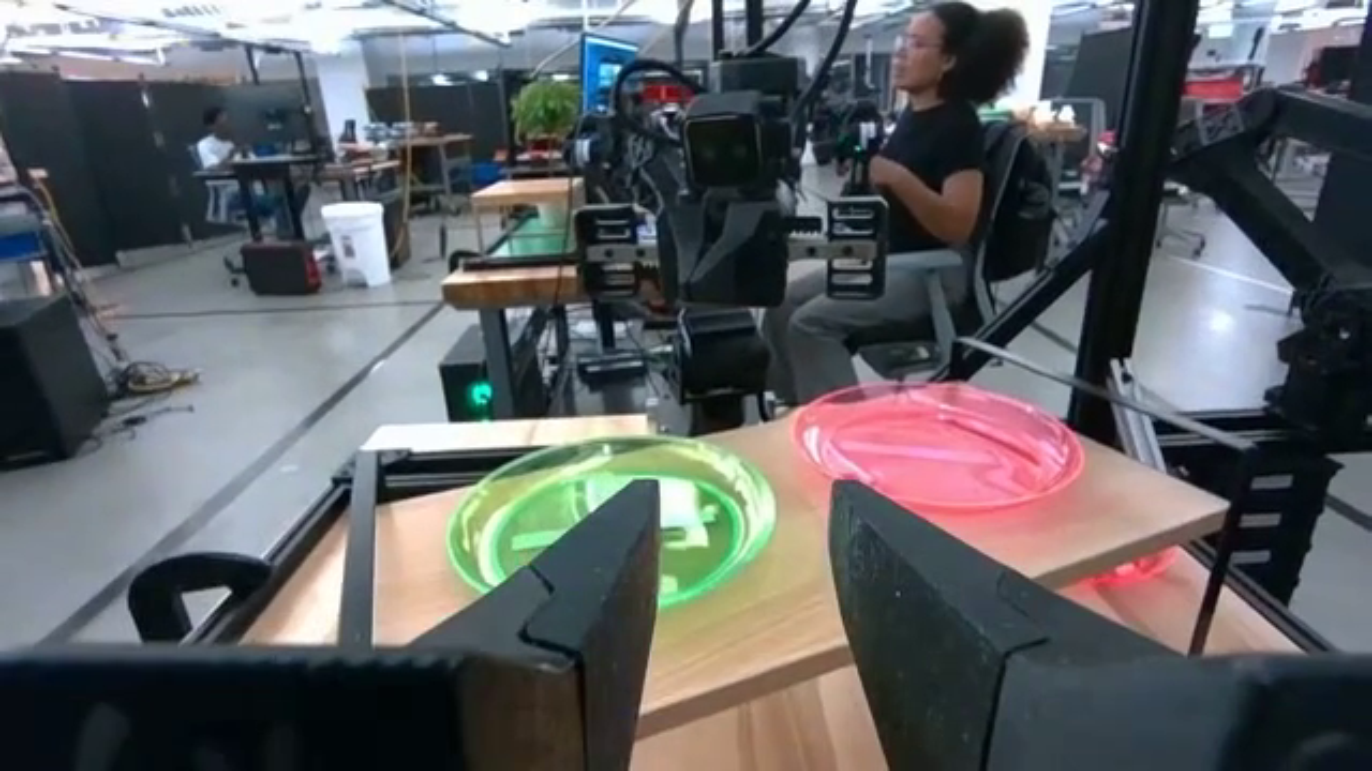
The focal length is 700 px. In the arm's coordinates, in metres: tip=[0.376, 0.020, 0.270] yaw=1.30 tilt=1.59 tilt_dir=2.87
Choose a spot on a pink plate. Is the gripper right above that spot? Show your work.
Pink plate: pixel (959, 450)
Where the gripper would land: below the image
Offset right in the image: about 0.137 m
Offset up in the image: about 0.273 m
Image right, in the arm's axes = (cos(yaw), sin(yaw)) = (cos(1.30), sin(1.30)) = (0.267, 0.964)
Image up, in the arm's axes = (-sin(yaw), cos(yaw)) = (-0.964, 0.267)
Move = offset right * image right + offset up * image up = 0.137 * (0.267, 0.964) + 0.273 * (-0.964, 0.267) = (-0.227, 0.205) m
Goal = tip + move = (0.376, 0.020) + (-0.227, 0.205) = (0.149, 0.225) m
Distance to move = sqrt((-0.227)^2 + 0.205^2) = 0.306 m
Lined up (within 0.02 m)? 0.306 >= 0.02, so no
